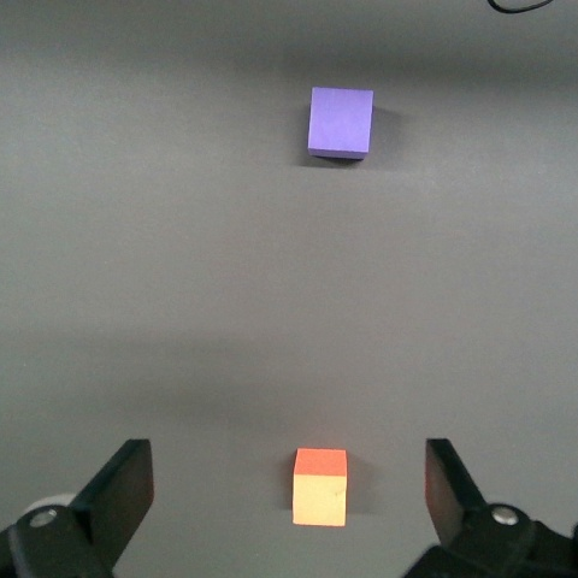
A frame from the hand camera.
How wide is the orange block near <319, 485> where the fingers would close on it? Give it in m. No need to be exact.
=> 0.06 m.
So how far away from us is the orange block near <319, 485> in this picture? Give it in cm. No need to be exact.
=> 52 cm.
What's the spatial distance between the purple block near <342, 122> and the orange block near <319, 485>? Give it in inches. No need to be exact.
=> 15 in.
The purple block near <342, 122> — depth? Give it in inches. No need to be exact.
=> 18 in.
